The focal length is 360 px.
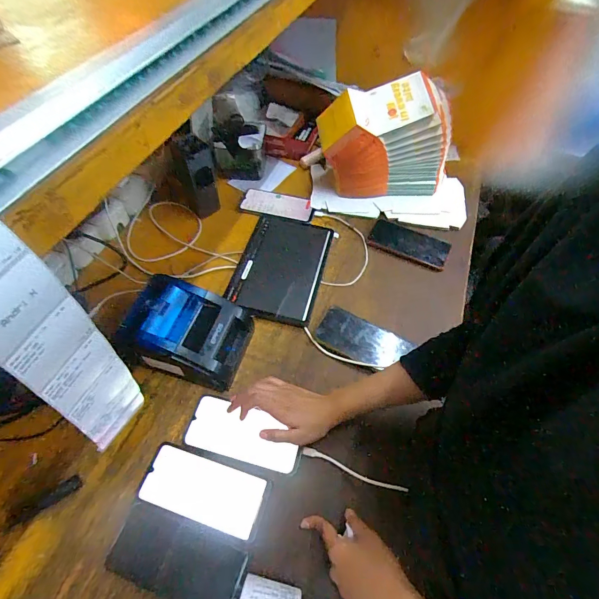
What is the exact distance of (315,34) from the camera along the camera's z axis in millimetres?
841

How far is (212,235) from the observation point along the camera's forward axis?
29.51 inches

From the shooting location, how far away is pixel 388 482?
0.48 metres

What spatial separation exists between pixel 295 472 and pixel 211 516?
122 millimetres

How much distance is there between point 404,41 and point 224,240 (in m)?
0.73

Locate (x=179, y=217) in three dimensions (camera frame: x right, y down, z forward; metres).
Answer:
(-0.263, -0.180, 0.785)

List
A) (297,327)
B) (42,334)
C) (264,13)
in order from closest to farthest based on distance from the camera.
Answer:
1. (42,334)
2. (264,13)
3. (297,327)

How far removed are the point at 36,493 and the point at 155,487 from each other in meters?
0.16

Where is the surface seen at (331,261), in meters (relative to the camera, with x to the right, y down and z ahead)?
(0.064, -0.077, 0.727)

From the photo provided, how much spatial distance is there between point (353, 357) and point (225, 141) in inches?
22.24

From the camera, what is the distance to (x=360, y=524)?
428 mm

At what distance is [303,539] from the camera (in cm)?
45.7

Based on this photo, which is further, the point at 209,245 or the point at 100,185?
the point at 209,245

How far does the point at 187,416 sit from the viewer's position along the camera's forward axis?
0.55 m

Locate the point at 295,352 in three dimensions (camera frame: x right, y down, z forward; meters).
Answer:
(-0.007, 0.091, 0.615)

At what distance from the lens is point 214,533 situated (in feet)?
1.51

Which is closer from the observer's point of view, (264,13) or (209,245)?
(264,13)

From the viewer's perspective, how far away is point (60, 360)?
27.2 cm

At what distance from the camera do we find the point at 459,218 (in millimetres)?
780

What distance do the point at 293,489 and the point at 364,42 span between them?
0.97m

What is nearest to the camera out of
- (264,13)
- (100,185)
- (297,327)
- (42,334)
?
(42,334)

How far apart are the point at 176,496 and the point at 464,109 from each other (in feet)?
3.15

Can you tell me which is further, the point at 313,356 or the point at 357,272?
the point at 357,272
